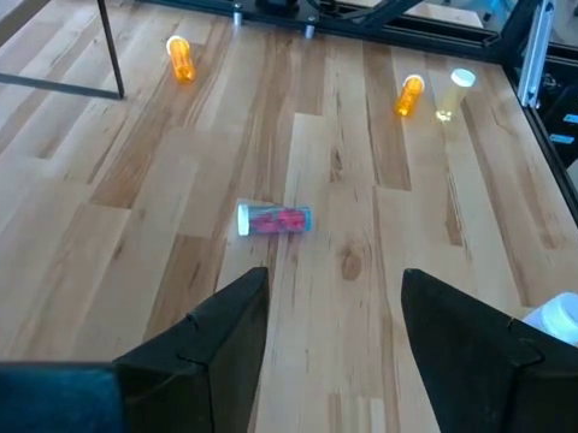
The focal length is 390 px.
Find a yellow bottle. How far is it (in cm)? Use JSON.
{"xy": [177, 46], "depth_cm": 47.0}
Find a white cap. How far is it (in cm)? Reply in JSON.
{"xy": [464, 77], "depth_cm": 46.2}
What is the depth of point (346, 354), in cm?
29.8
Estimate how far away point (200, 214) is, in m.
0.355
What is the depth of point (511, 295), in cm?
35.4
